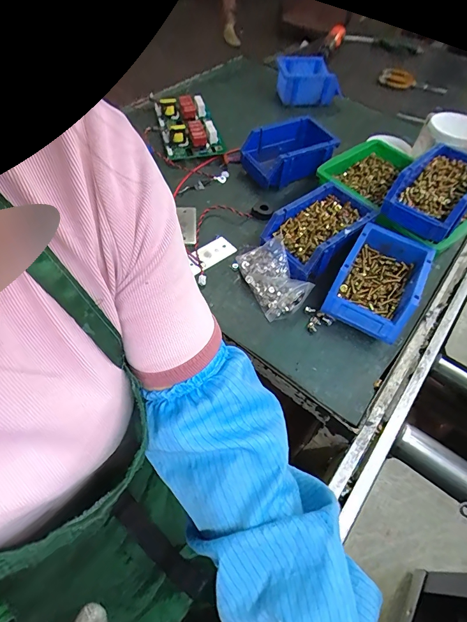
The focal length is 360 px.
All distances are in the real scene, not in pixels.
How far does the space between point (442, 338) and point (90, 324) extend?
20.88 inches

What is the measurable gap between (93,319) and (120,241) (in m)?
0.050

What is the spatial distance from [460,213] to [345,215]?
16.0cm

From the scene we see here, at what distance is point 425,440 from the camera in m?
0.471

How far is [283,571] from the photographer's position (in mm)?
234

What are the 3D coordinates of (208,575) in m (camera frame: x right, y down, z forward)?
(-0.034, 0.363, 0.487)

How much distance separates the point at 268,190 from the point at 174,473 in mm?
531

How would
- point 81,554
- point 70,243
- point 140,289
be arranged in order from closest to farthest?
1. point 70,243
2. point 140,289
3. point 81,554

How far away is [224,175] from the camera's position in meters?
0.681

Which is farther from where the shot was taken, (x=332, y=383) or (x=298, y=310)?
(x=298, y=310)

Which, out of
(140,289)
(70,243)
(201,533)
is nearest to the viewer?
(70,243)

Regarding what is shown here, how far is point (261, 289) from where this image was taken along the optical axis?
1.740 feet

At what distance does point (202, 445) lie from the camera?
0.253 metres

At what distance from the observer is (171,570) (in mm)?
422

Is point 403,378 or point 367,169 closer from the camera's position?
point 403,378

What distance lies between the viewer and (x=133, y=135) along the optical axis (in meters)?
0.217

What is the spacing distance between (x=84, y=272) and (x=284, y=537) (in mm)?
213

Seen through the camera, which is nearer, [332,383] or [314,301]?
[332,383]

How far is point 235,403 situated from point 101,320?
11.3 cm

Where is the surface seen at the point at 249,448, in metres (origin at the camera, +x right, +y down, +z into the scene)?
(0.012, 0.100, 0.260)

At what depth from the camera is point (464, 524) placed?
15.64 inches

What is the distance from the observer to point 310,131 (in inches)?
27.37

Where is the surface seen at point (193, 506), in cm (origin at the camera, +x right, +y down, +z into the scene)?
(-3.1, 15.0, 27.2)
